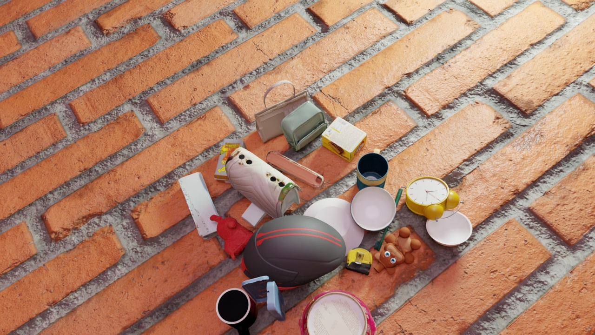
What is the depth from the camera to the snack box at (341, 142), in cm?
124.6
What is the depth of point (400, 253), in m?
1.046
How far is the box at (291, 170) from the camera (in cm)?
123.5
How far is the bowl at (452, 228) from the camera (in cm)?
109.5
